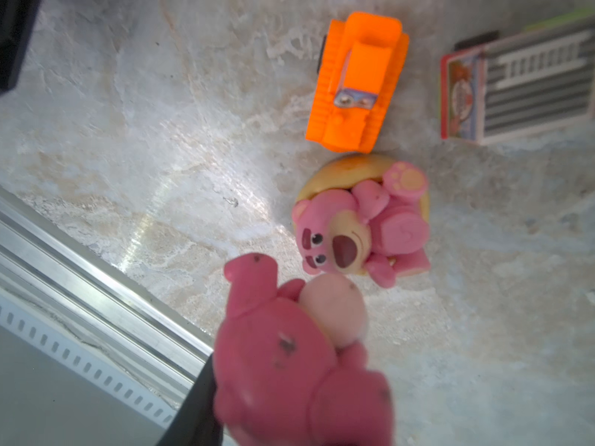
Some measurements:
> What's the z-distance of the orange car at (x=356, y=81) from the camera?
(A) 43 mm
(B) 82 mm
B
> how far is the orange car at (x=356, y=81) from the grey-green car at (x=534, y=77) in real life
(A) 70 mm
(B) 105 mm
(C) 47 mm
C
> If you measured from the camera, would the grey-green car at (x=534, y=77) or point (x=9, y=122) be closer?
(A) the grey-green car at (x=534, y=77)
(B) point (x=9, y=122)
A
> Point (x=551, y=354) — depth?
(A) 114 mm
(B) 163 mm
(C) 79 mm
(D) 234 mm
B
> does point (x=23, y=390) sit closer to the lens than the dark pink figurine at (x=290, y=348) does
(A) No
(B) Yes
A
